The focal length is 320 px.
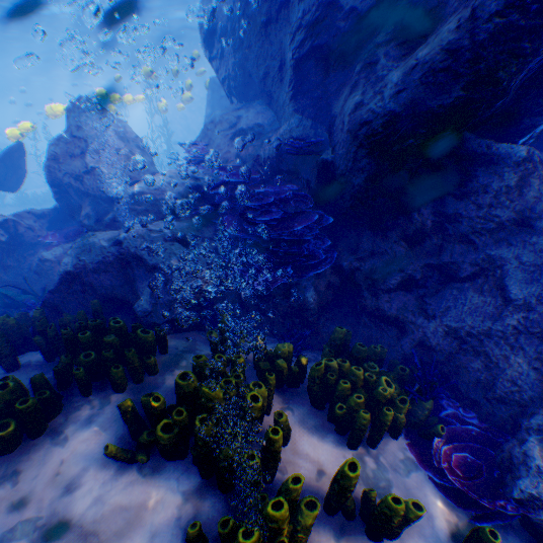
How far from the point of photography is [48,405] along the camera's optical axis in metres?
3.15

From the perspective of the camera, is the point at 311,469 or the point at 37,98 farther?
the point at 37,98

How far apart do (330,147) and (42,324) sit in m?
5.21

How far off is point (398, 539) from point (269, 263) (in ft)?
11.6

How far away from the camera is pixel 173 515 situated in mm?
2490

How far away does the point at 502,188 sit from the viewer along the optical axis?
4.16 meters

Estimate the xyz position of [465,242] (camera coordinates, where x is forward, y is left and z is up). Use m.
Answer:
(4.42, -2.64, 0.38)

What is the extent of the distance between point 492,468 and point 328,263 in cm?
312

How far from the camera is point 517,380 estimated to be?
11.8ft

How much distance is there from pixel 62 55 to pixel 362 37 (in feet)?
148

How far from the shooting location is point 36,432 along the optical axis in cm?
299

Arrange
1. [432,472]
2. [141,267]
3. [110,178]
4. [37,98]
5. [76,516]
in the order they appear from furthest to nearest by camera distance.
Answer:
[37,98], [110,178], [141,267], [432,472], [76,516]

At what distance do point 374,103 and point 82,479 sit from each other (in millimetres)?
4966

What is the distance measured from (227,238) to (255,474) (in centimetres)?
445

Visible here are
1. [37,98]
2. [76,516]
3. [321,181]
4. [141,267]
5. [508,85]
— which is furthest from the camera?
[37,98]

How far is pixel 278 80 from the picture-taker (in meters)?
8.38

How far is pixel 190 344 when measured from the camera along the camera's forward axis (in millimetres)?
4663

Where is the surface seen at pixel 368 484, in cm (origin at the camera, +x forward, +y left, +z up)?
(283, -87, -193)

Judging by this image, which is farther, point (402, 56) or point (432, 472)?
point (402, 56)

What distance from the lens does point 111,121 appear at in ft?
30.1

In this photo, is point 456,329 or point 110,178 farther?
point 110,178

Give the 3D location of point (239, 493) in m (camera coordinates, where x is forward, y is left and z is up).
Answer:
(2.64, 0.27, -1.88)

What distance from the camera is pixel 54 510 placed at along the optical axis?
2.54 meters
